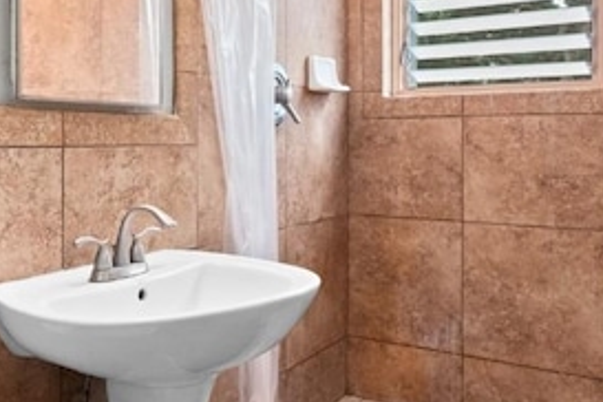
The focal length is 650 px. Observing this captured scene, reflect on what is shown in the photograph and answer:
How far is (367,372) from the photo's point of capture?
2618 millimetres

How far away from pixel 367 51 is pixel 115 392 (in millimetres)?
1692

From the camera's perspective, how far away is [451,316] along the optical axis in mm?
2470

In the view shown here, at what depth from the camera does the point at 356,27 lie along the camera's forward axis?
8.29ft

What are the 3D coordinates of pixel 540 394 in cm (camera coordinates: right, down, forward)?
(79, 64, 236)

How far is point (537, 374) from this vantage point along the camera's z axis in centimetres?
235

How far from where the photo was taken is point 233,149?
175 centimetres

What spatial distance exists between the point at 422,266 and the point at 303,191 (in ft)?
1.82

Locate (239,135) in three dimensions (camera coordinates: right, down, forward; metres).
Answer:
(-0.18, -0.18, 1.76)

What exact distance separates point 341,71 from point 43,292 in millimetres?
1621

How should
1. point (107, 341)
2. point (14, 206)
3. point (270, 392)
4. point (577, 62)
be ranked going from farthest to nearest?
point (577, 62), point (270, 392), point (14, 206), point (107, 341)

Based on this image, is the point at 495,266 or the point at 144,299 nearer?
the point at 144,299

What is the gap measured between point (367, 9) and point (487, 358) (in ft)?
4.44

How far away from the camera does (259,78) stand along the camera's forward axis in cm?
180

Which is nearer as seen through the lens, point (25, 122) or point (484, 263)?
point (25, 122)

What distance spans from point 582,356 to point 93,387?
1.62 metres

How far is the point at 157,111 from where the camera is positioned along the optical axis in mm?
1609

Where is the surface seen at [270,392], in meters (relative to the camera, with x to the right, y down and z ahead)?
(-0.10, 0.54, 1.93)

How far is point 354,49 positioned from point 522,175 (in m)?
0.78

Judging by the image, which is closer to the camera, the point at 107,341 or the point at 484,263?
the point at 107,341

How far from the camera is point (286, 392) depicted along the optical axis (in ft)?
7.38

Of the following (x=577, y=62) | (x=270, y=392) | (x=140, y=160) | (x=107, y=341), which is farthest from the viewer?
(x=577, y=62)

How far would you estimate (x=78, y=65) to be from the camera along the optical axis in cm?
137
